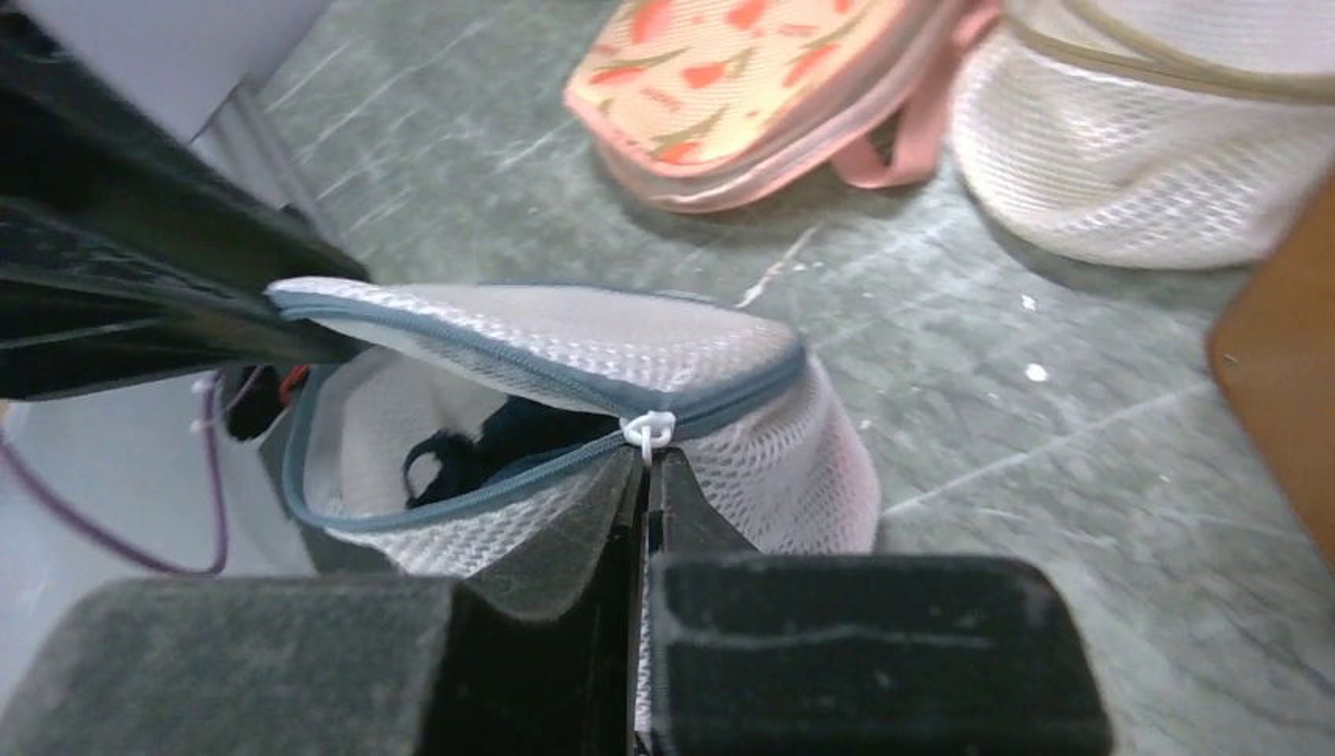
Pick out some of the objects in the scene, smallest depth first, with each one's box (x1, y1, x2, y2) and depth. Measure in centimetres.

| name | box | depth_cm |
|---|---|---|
| white mesh bag | [268, 277, 880, 576] | 16.1 |
| brown cardboard box | [1209, 175, 1335, 565] | 19.2 |
| white mesh bag | [951, 0, 1335, 269] | 21.7 |
| pink backpack | [565, 0, 1000, 213] | 33.8 |

